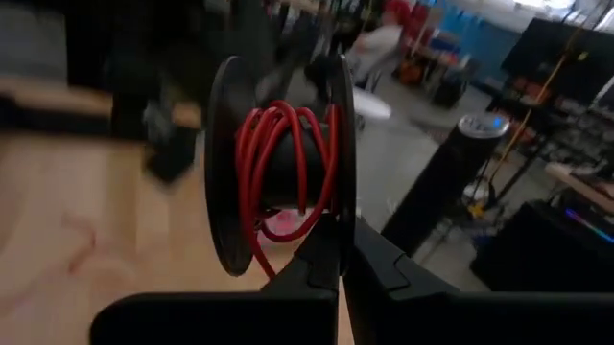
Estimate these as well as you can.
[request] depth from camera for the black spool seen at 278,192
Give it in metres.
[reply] 0.116 m
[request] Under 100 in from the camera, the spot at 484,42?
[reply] no
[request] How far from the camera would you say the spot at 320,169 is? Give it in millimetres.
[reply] 111 mm
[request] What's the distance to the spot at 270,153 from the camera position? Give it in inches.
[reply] 4.3 in
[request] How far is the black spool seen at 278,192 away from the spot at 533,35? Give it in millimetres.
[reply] 2769 mm
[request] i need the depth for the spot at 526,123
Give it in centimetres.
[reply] 222.0 cm
